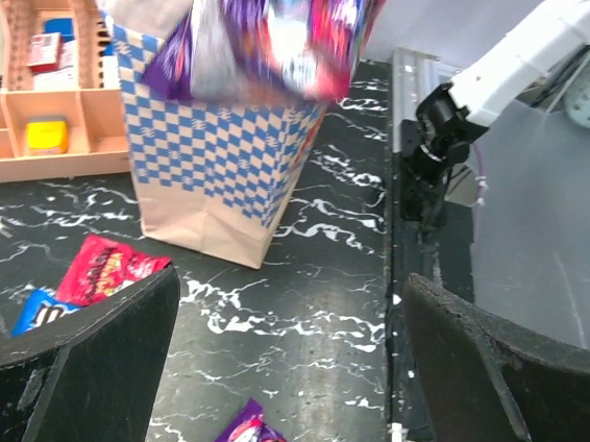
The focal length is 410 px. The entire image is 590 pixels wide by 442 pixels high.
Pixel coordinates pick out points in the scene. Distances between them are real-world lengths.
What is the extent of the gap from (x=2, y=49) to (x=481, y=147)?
75.2 cm

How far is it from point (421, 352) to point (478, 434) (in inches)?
1.53

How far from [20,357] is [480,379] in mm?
89

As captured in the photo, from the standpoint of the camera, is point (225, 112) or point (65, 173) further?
point (65, 173)

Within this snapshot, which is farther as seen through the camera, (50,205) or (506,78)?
(50,205)

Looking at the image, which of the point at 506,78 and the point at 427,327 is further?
the point at 506,78

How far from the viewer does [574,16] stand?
16.22 inches

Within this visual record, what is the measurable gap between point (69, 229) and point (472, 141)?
1.732ft

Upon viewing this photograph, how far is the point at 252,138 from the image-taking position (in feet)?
1.118

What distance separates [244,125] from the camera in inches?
13.21

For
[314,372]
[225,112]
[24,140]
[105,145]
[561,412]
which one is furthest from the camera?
[105,145]

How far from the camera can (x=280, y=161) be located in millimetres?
346

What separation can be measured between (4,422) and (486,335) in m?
0.090

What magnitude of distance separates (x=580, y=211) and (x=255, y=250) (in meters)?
0.568

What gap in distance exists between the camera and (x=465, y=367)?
0.093m

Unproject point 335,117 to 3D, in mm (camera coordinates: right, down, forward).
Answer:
(66, -171, 680)

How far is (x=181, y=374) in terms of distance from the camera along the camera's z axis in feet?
1.445

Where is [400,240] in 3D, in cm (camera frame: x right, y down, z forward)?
(15.0, 2.8, 58.1)

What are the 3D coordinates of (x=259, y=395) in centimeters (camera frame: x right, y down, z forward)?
(-4.0, 19.3, 44.5)

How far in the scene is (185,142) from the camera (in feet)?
1.233

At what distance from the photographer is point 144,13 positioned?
0.293 m

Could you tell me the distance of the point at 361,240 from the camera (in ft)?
1.869

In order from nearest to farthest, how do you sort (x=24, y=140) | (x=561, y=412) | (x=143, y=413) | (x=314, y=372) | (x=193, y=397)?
(x=561, y=412)
(x=143, y=413)
(x=193, y=397)
(x=314, y=372)
(x=24, y=140)
